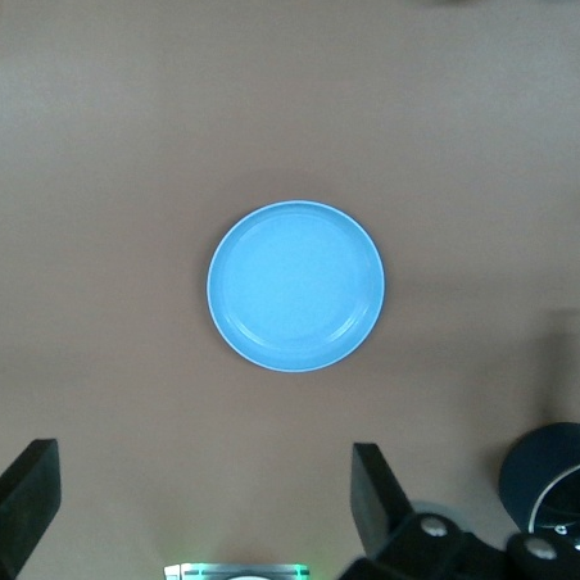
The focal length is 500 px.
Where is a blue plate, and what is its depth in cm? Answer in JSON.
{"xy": [295, 284], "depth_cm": 57.8}
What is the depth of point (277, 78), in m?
0.534
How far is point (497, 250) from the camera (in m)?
0.574
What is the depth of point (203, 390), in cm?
61.5
